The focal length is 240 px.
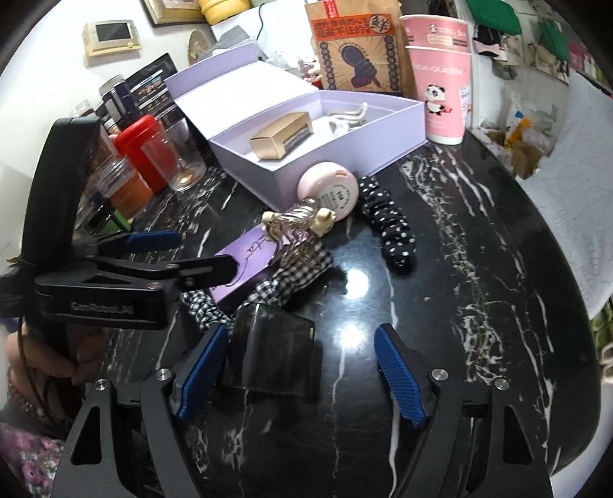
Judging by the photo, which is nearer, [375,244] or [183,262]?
[183,262]

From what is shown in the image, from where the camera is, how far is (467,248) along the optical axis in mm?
149

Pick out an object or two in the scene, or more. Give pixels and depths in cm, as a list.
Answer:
- dark translucent square case (274, 354): 11.1 cm

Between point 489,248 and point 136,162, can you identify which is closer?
point 489,248

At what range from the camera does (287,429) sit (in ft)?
0.37

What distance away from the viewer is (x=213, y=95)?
1.154 feet

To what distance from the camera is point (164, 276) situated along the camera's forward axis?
0.329 ft

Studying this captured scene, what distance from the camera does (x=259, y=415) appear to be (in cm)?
12.1

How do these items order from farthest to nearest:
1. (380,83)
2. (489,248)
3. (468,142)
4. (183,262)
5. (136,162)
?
(136,162) → (380,83) → (468,142) → (489,248) → (183,262)

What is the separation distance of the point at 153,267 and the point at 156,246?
112 millimetres

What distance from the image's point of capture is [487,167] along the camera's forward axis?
198mm

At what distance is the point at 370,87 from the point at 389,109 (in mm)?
78

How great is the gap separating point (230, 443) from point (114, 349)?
0.575ft

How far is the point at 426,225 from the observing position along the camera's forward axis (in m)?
0.17

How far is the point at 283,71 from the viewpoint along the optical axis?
1.227 feet

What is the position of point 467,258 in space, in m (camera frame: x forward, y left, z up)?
(0.145, -0.124, 0.002)

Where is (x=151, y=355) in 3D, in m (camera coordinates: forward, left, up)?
(0.167, 0.135, -0.084)

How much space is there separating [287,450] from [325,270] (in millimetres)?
124
